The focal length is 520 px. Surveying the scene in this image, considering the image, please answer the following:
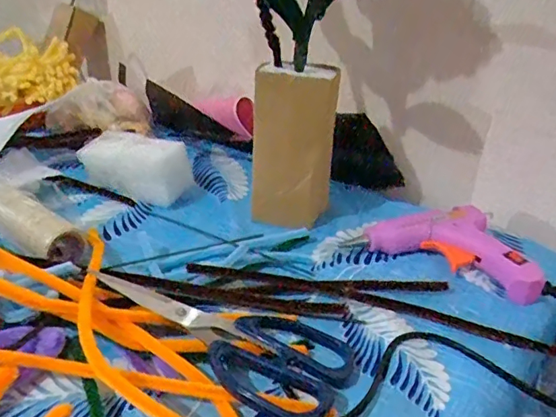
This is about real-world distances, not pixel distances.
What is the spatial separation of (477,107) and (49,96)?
487 millimetres

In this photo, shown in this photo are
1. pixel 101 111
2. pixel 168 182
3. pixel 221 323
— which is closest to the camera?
pixel 221 323

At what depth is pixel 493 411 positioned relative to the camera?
0.911 feet

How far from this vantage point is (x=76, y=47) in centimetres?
81.0

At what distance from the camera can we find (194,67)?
26.74 inches

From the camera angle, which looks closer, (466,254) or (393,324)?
(393,324)

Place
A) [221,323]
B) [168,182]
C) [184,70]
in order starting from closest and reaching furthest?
[221,323] < [168,182] < [184,70]

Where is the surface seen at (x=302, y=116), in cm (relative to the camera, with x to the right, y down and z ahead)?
(2.0, -7.5, 41.5)

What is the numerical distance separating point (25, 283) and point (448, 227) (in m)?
0.309

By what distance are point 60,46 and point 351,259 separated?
0.453 metres

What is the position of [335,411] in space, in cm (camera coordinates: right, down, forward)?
(3.1, 10.9, 27.7)

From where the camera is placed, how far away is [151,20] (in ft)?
2.316

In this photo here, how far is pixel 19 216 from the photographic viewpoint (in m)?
0.412

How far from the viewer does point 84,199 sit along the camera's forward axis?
50.0 centimetres

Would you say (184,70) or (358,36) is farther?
(184,70)

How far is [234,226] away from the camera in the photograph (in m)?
0.446

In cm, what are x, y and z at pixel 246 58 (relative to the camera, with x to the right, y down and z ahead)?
(-3.8, -17.9, 61.2)

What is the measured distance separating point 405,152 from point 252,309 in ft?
0.861

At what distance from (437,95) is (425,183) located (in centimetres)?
9.8

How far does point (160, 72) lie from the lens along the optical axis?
2.401 ft

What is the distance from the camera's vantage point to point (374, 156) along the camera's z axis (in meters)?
0.533

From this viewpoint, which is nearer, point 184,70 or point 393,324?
point 393,324

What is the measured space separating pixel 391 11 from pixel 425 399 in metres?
0.427
